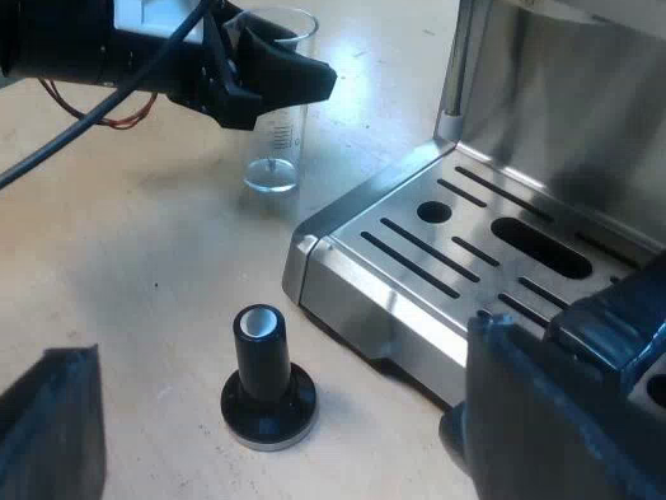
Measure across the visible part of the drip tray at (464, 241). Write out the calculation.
True span ≈ 13.7 cm
Edges: (353, 346), (552, 199)
Apparent span = √((552 - 353)² + (346 - 199)²) = 247 px
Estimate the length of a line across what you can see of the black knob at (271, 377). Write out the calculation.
True span ≈ 4.2 cm
Edges: (229, 377), (309, 377)
Apparent span = 309 - 229 = 80 px
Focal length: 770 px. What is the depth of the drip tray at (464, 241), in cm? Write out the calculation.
Depth = focal length × true span / apparent span = 770 × 13.7 / 247 = 42.7 cm
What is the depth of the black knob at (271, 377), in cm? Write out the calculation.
Depth = focal length × true span / apparent span = 770 × 4.2 / 80 = 40.4 cm
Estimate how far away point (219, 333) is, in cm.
45.0
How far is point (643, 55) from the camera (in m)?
0.358
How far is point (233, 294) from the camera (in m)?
0.472
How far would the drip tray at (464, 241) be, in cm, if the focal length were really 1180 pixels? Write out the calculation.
Depth = focal length × true span / apparent span = 1180 × 13.7 / 247 = 65.4 cm
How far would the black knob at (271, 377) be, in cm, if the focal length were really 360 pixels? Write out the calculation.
Depth = focal length × true span / apparent span = 360 × 4.2 / 80 = 18.9 cm
